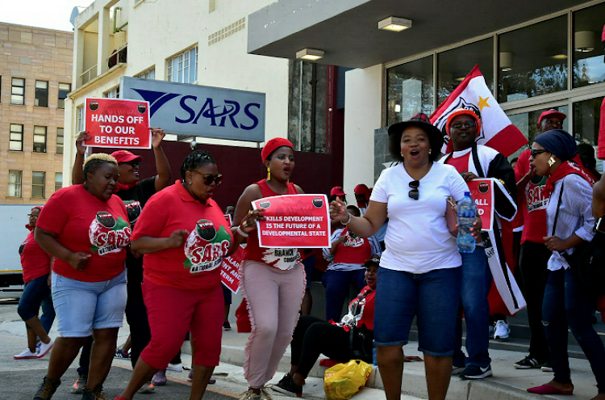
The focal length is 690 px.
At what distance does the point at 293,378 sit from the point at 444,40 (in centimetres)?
666

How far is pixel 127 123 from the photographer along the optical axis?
905 centimetres

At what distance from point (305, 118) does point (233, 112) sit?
2.04 meters

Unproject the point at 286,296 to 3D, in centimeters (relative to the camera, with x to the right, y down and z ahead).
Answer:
(-12, 76, 545)

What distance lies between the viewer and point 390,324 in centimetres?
439

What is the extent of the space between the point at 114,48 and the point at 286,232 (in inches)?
1041

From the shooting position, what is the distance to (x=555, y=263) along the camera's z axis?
199 inches

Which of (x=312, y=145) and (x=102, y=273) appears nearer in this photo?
(x=102, y=273)

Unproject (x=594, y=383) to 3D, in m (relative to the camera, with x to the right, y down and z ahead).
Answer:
(2.31, 1.45, 5.43)

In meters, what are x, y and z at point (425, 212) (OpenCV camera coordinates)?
(0.79, 0.08, 4.38)

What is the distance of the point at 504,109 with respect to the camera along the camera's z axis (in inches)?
409

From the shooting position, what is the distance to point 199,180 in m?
5.02

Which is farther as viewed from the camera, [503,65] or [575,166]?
[503,65]

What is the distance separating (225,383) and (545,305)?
3443 millimetres

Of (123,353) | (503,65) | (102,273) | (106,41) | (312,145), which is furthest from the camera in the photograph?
(106,41)

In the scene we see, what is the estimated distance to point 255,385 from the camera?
17.5 ft

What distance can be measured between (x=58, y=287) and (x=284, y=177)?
1.96m

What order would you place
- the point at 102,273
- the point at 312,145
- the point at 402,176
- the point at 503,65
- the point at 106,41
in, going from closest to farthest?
1. the point at 402,176
2. the point at 102,273
3. the point at 503,65
4. the point at 312,145
5. the point at 106,41

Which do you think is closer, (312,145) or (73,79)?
(312,145)

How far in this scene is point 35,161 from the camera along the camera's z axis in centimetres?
4691

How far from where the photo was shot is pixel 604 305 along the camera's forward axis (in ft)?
15.6

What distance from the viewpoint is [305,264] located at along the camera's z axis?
9391 millimetres

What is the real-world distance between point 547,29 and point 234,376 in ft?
20.8
